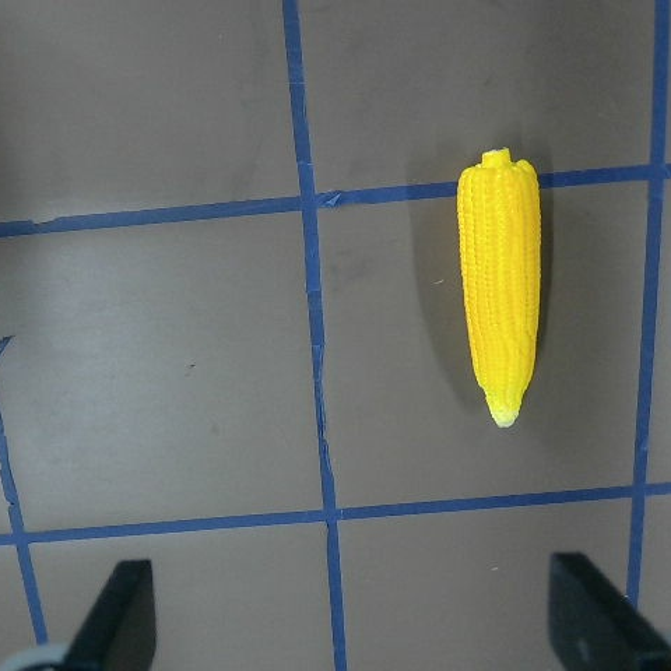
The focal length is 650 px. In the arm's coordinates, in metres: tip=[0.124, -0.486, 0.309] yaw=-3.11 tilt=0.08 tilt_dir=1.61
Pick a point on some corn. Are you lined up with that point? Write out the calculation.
Corn: pixel (499, 217)
Going straight down, the gripper lands at: (318, 337)
Offset right in the image ≈ 0.113 m
Offset up in the image ≈ 0.081 m
Image right, in the arm's axes = (cos(yaw), sin(yaw)) = (cos(-3.11), sin(-3.11)) = (-1.000, -0.032)
Image up, in the arm's axes = (-sin(yaw), cos(yaw)) = (0.032, -1.000)
Move = offset right · image right + offset up · image up = 0.113 · (-1.000, -0.032) + 0.081 · (0.032, -1.000) = (-0.110, -0.085) m
Target = tip + move = (0.124, -0.486) + (-0.110, -0.085) = (0.014, -0.571) m
Distance to move = √((-0.110)² + (-0.085)²) = 0.139 m
Lined up (within 0.02 m)? 0.139 ≥ 0.02, so no
